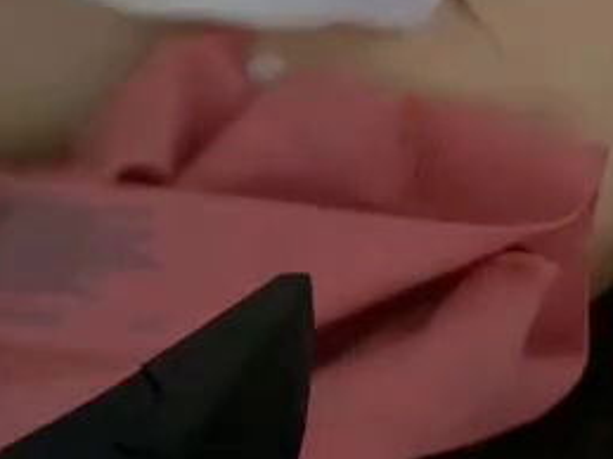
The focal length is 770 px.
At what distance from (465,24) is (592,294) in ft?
0.334

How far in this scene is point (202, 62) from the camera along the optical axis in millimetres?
209

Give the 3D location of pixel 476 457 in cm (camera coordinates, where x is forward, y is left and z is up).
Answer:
(24.5, -5.5, -7.2)

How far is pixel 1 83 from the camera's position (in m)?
0.220

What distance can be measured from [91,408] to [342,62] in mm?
170

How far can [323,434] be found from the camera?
20.4 cm

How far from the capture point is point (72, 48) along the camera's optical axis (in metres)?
0.218

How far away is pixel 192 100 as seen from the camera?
211 millimetres

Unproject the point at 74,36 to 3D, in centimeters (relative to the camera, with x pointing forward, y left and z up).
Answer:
(21.7, 6.3, 5.4)

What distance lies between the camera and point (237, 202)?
7.86 inches

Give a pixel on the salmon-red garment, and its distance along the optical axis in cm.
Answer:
(145, 299), 20.1 cm

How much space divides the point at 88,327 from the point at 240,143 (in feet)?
0.199

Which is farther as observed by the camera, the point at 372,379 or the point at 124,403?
the point at 372,379

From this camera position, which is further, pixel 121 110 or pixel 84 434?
pixel 121 110

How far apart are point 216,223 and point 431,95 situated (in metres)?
0.077

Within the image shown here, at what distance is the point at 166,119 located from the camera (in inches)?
8.06

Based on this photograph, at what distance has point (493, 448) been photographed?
0.787 feet

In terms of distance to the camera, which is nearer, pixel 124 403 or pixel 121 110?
pixel 124 403
